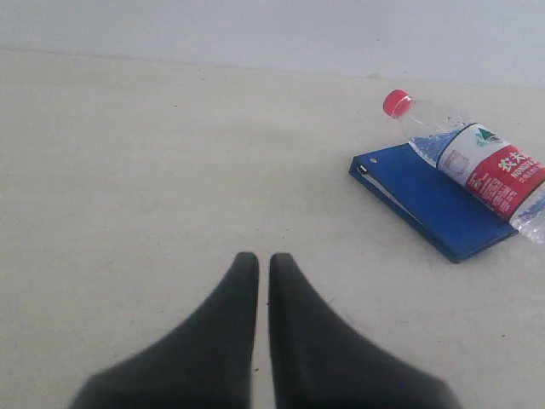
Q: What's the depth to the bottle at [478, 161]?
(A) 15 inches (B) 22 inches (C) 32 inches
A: A
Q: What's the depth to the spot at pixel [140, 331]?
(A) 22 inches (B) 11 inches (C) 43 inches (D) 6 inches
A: B
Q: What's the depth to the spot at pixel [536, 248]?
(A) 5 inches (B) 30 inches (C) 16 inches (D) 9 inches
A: C
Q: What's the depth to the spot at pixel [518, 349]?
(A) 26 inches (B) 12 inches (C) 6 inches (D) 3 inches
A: B
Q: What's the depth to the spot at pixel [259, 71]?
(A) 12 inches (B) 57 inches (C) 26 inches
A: C
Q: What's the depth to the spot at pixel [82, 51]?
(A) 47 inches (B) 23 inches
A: B
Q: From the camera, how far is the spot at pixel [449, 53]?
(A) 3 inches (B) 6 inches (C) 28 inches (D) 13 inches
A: C
